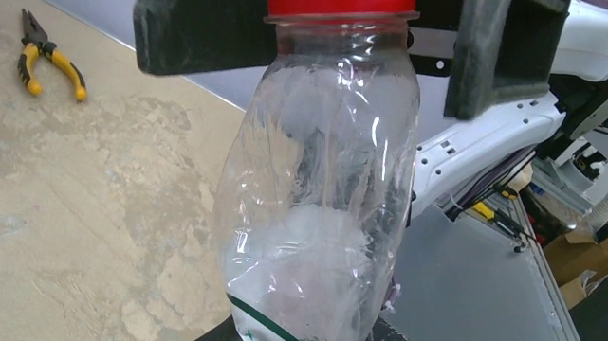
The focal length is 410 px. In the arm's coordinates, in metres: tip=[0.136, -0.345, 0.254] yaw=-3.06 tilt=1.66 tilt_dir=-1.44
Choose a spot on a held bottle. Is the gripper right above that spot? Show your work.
Held bottle: pixel (323, 213)
Where the gripper would land: below the image
Offset right in the image: about -0.024 m
Offset up in the image: about -0.024 m, ignoring height (the point only appears above the landing spot because of the viewpoint)
Image right, in the arm's axes = (cos(yaw), sin(yaw)) = (cos(-3.06), sin(-3.06)) = (-0.997, -0.082)
Image up, in the arm's axes = (-sin(yaw), cos(yaw)) = (0.082, -0.997)
Move = offset right * image right + offset up * image up = -0.024 * (-0.997, -0.082) + (-0.024) * (0.082, -0.997) = (0.022, 0.026) m
Target = tip + move = (0.136, -0.345) + (0.022, 0.026) = (0.158, -0.319) m
Length of the move = sqrt(0.022^2 + 0.026^2) = 0.034 m
Lined up (within 0.02 m)? 0.034 >= 0.02, so no
